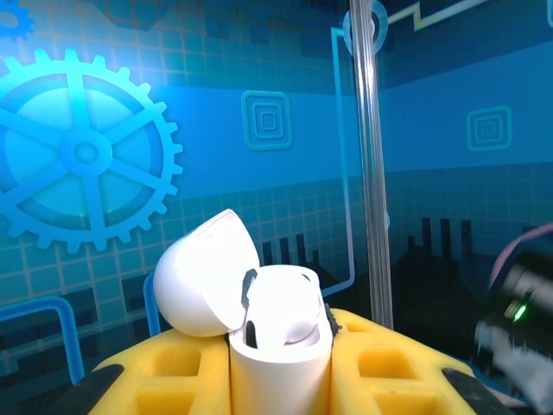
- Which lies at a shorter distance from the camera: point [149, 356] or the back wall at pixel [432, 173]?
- Point [149, 356].
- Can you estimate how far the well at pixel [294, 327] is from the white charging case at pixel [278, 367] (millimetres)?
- 12 millimetres.
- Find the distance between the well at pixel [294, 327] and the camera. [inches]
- 2.8 inches.
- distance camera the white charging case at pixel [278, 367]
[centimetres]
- 6.0 centimetres.
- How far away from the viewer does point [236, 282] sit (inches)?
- 3.0 inches.
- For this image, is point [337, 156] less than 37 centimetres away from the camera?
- No.
